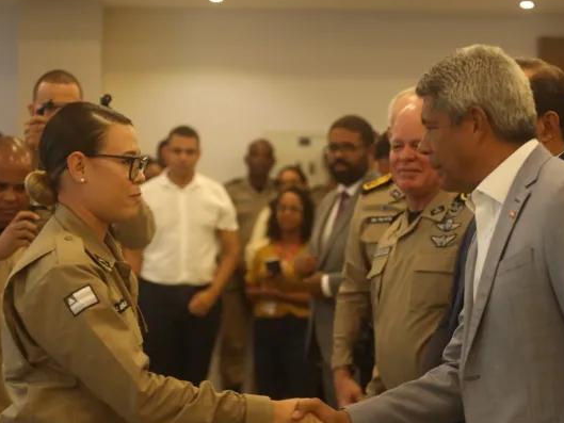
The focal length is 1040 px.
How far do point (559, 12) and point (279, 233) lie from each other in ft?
9.24

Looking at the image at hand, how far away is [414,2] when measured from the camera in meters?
6.90

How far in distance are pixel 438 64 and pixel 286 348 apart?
3813 millimetres

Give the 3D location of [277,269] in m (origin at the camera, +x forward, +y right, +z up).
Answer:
(5.66, -0.02, -0.31)

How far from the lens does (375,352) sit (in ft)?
10.6

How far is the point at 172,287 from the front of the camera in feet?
18.5

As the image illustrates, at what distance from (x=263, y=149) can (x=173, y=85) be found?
2.87ft

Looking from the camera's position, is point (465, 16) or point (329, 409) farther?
point (465, 16)

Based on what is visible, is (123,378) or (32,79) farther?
(32,79)

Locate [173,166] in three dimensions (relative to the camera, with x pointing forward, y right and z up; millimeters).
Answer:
(5745, -605, 249)

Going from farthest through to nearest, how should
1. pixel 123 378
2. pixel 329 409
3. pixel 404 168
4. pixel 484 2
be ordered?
1. pixel 484 2
2. pixel 404 168
3. pixel 329 409
4. pixel 123 378

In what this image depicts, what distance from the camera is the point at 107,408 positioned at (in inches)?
89.8

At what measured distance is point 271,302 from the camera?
5.83 m

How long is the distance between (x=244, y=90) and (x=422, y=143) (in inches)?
205

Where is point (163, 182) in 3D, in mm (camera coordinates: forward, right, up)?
(5787, -664, 161)

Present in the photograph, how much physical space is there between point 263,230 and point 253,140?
1.34 metres

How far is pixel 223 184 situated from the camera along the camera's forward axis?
7.31m

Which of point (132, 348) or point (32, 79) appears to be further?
point (32, 79)

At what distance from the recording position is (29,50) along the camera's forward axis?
6833 millimetres

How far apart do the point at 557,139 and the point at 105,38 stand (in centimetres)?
525

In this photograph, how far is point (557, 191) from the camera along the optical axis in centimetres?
192

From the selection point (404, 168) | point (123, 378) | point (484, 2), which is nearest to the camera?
point (123, 378)

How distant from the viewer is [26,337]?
88.2 inches
